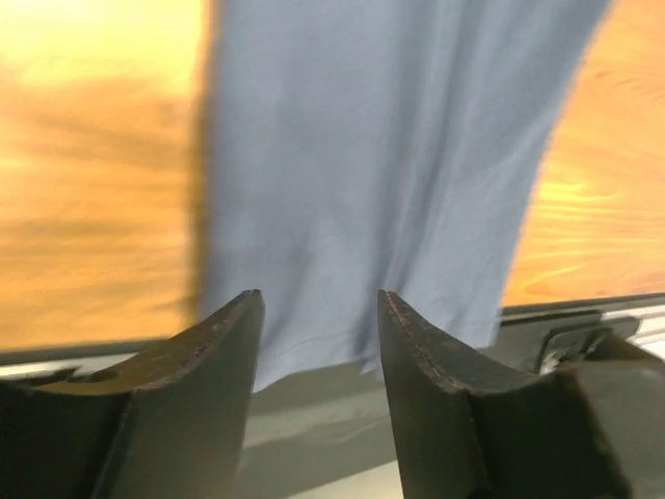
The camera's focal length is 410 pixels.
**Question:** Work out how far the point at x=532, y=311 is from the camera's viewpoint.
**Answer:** 14.4 inches

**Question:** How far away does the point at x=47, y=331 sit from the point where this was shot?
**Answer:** 6.7 inches

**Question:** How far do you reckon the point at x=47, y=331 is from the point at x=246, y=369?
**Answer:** 4.2 inches

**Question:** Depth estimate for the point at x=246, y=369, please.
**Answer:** 4.8 inches

